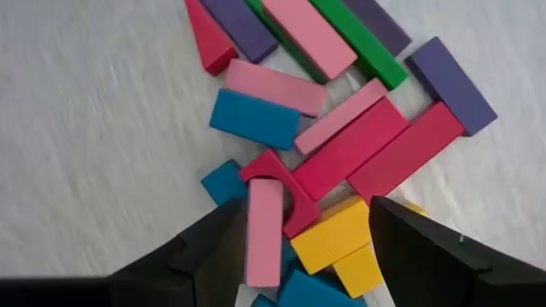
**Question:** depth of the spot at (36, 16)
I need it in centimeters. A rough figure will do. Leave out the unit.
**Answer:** 26

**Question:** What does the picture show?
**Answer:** It shows a gripper's dark fingers over a pile of colourful blocks on a pale surface.

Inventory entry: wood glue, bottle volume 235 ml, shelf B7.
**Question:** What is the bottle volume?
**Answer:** 235 ml

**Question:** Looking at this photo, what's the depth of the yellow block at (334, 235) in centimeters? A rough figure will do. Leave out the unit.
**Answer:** 22

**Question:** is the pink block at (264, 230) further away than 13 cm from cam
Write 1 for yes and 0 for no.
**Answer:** 1

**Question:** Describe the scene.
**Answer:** A cluster of colourful blocks lies on a pale, light grey surface. There are pink, red, blue, green, purple and yellow pieces, mostly rectangular, along with a red arch. Two dark gripper fingers reach in from the bottom of the view.

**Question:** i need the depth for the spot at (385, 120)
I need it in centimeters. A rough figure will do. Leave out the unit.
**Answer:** 23

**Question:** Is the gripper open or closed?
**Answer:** It is open.

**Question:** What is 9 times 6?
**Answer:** 54

